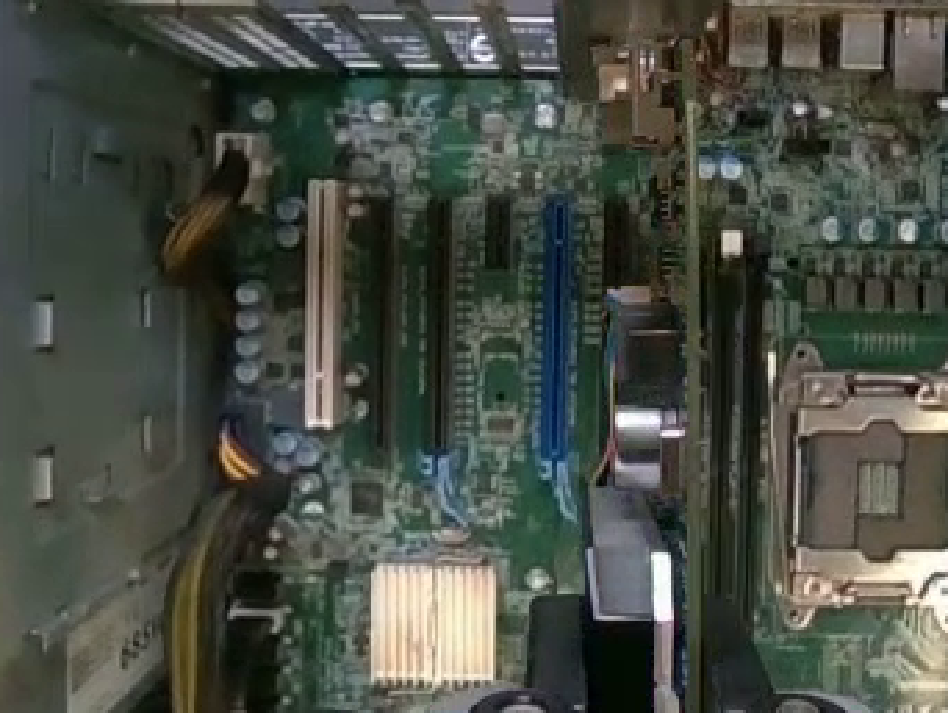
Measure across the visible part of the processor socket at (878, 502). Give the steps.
True size ~ 8.2 cm
Opposite edges: (878, 373), (878, 603)
Size in pixels = 603 - 373 = 230 px
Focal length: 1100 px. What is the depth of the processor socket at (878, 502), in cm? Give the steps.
Depth = focal length * true size / size in pixels = 1100 * 8.2 / 230 = 39.2 cm
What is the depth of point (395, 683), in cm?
39.0
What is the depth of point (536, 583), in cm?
39.1
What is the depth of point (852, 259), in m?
0.383
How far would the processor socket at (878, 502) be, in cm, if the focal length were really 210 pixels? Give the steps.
Depth = focal length * true size / size in pixels = 210 * 8.2 / 230 = 7.5 cm
